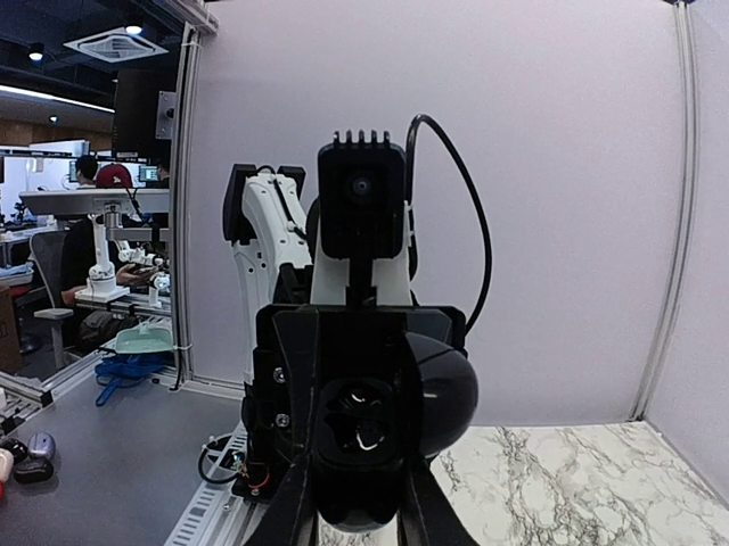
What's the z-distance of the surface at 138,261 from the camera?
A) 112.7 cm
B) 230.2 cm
A)
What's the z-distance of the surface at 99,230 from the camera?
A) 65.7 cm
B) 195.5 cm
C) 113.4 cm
C)
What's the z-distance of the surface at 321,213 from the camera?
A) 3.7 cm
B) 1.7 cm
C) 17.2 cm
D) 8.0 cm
C)
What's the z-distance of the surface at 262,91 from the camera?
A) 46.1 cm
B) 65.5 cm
B)
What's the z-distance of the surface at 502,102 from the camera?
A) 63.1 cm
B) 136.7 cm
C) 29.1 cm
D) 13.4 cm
A)
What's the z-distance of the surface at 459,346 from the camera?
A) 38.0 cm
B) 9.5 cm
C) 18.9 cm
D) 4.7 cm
C)
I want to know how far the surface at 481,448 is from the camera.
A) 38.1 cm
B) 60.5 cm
B)
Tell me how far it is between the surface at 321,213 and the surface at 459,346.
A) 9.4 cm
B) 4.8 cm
A)
